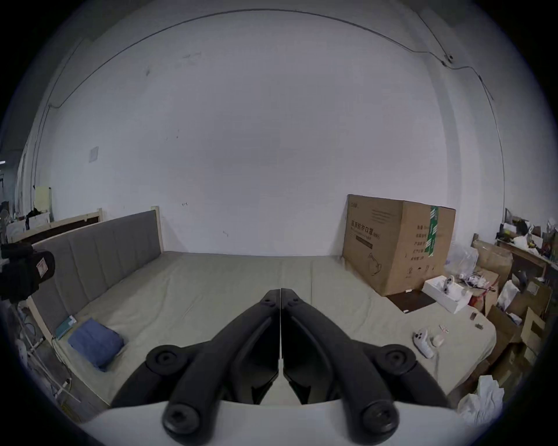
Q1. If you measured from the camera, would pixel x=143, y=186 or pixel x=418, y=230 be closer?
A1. Pixel x=418, y=230.

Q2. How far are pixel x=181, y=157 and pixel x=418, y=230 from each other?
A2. 62.5 inches.

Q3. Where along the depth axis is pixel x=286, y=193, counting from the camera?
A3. 45.8 inches.

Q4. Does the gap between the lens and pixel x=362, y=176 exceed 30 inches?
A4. Yes.

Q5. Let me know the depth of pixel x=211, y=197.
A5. 44.7 inches.

